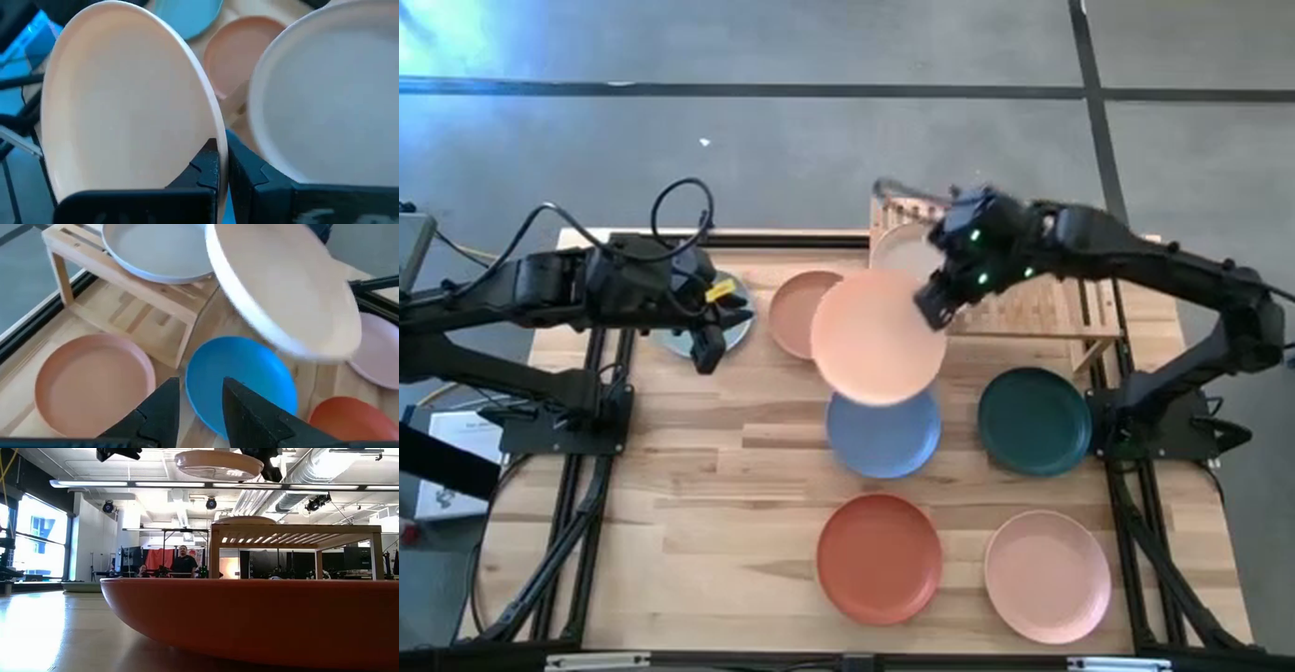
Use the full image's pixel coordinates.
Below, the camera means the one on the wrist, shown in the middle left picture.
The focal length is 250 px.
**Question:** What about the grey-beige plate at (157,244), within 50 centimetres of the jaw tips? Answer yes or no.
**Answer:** yes

